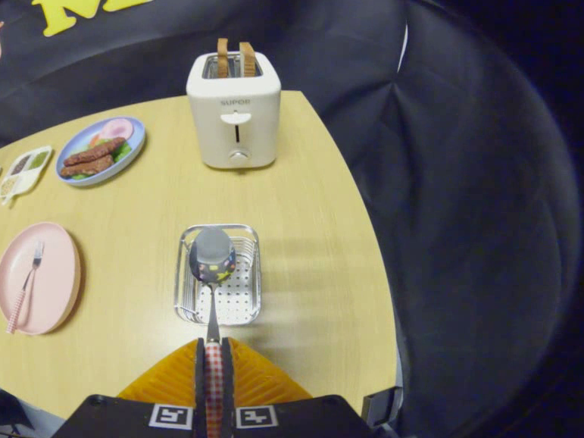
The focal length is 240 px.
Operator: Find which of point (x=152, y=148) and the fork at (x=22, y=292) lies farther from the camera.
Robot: point (x=152, y=148)
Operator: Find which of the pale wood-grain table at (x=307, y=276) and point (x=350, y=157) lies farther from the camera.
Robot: point (x=350, y=157)
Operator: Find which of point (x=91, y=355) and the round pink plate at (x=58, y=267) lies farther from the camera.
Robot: the round pink plate at (x=58, y=267)
